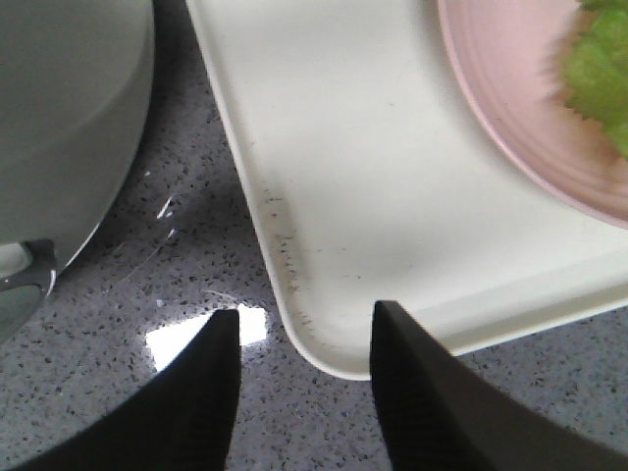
* **the surface at [554, 183] observed depth:** 20.4 centimetres
* **the surface at [344, 425] z distance from camera:** 21.9 centimetres
* **distance from the surface at [239, 79] to the surface at [262, 296]:** 9.5 centimetres
* **the surface at [601, 347] depth estimate:** 21.9 centimetres
* **range to the surface at [262, 296]:** 21.7 centimetres
